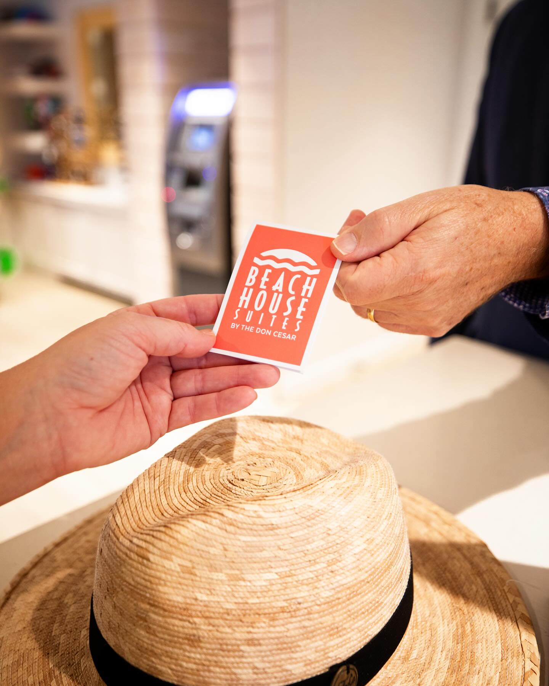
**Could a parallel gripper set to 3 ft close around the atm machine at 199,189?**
Yes.

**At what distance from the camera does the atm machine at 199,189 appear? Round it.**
16 ft from the camera.

